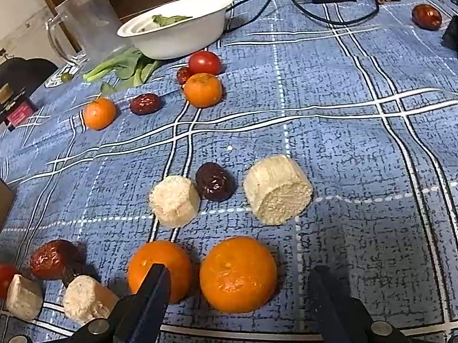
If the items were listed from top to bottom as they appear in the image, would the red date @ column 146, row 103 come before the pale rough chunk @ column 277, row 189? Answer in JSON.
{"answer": "yes"}

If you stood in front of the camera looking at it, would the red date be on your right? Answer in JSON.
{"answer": "yes"}

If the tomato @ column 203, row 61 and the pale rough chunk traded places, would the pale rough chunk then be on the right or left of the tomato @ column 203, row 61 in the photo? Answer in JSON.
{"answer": "left"}

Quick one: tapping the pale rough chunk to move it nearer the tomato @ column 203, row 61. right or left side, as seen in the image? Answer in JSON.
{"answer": "right"}

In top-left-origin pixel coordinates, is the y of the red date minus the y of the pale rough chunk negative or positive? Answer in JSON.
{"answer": "negative"}

